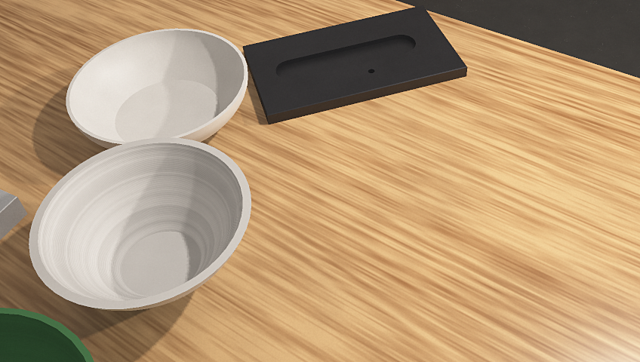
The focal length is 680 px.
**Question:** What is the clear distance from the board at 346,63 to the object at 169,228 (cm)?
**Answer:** Approx. 8.1 centimeters

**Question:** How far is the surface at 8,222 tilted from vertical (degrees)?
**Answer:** Approx. 0°

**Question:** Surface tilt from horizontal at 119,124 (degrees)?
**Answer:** Approx. 0°

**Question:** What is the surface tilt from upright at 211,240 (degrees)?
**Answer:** Approx. 39°

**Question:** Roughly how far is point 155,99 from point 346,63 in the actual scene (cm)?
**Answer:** Approx. 13.9 centimeters

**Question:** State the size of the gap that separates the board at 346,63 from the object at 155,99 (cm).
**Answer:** Approx. 1.3 centimeters

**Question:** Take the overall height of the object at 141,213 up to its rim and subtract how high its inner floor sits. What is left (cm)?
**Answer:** Approx. 4.2 centimeters

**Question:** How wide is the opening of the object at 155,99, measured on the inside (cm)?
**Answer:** Approx. 11.6 centimeters

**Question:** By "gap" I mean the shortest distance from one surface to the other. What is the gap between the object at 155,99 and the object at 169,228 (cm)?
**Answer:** Approx. 2.0 centimeters

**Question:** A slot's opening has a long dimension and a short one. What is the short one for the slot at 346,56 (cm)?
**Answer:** Approx. 2.2 centimeters

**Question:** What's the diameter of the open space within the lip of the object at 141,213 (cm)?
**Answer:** Approx. 10.6 centimeters

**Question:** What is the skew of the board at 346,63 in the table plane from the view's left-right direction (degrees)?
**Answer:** Approx. 16°

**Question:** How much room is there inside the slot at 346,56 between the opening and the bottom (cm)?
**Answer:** Approx. 0.4 centimeters

